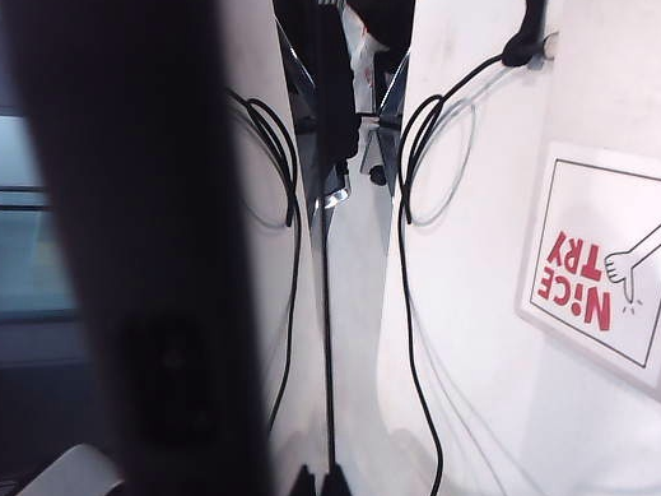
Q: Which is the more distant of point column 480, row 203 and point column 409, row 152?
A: Point column 409, row 152.
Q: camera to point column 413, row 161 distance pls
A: 46.9cm.
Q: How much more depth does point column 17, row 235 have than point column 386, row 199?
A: 150.9cm.
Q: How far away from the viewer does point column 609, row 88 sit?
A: 25.5cm.
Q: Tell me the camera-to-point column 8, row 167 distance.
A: 331.7cm.
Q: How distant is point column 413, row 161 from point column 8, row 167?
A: 341.4cm.
